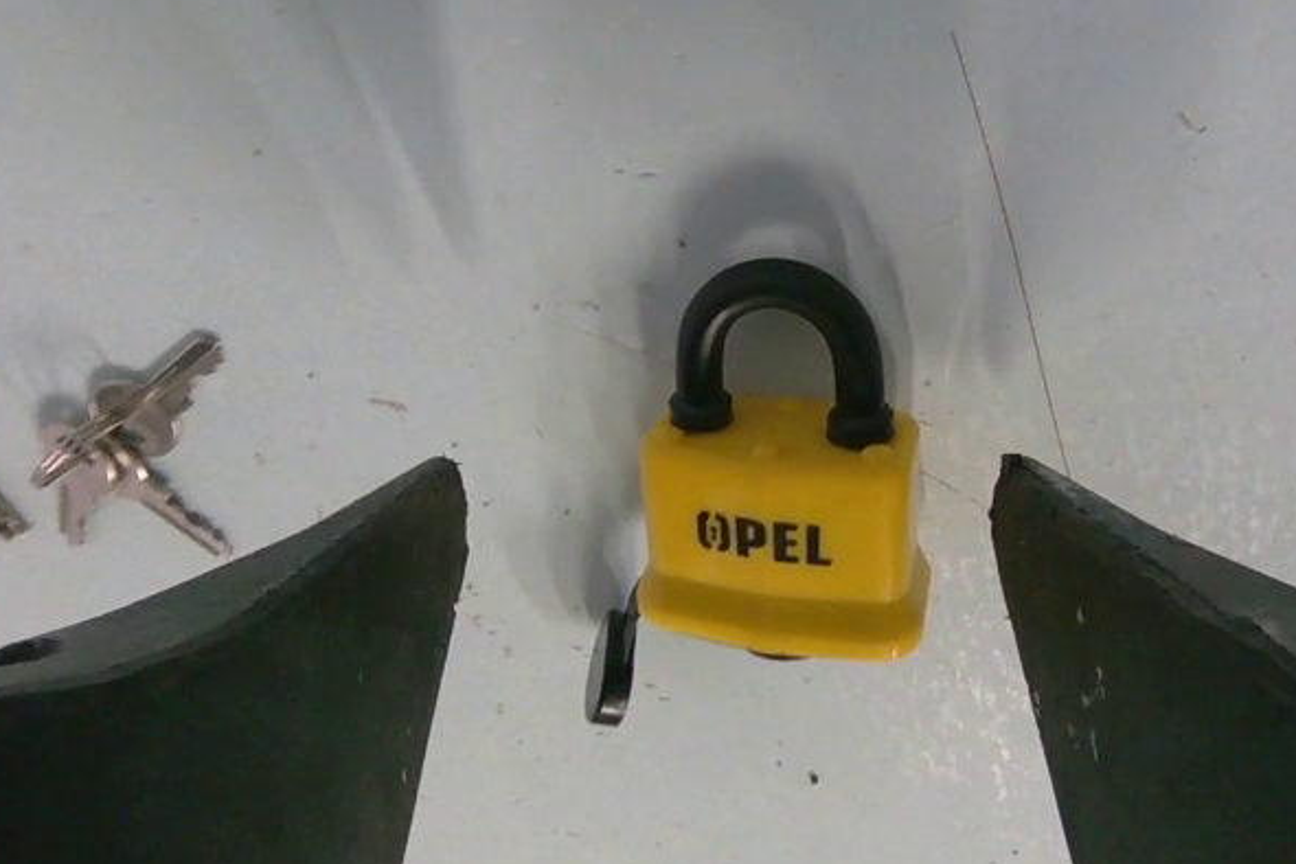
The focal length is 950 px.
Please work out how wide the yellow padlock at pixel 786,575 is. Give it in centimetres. That'd be about 4.3 centimetres.
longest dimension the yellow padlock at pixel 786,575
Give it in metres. I'd say 0.063 metres.
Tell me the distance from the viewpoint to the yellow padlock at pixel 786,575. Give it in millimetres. Roughly 150 millimetres.
